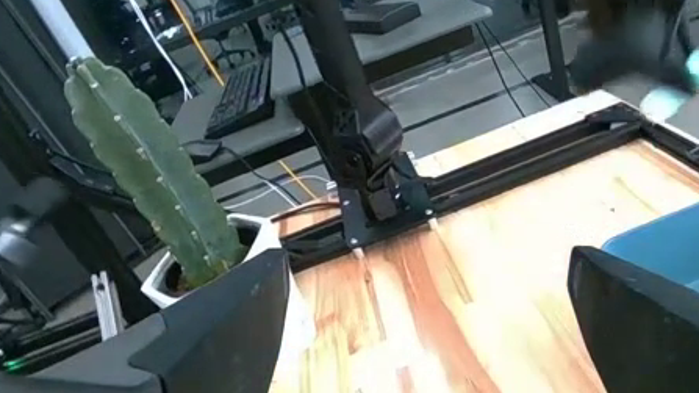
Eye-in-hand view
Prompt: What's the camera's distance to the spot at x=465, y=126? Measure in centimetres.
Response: Somewhere near 281.5 centimetres.

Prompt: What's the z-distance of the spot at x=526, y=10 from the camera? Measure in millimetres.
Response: Looks like 3635 millimetres.

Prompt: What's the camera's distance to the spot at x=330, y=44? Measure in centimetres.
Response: Its depth is about 56.0 centimetres.

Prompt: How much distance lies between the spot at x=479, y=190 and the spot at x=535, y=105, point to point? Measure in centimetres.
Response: Estimated: 228.2 centimetres.

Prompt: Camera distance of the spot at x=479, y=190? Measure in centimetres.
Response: The depth is 68.2 centimetres.

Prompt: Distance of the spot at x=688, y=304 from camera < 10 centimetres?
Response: Yes.

